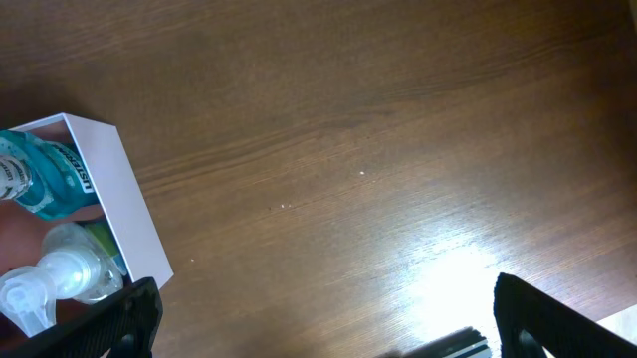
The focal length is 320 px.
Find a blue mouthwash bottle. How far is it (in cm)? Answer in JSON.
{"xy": [45, 182], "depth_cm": 24.6}
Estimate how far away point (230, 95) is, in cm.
39.1
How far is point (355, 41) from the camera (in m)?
0.408
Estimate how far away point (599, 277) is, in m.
0.457
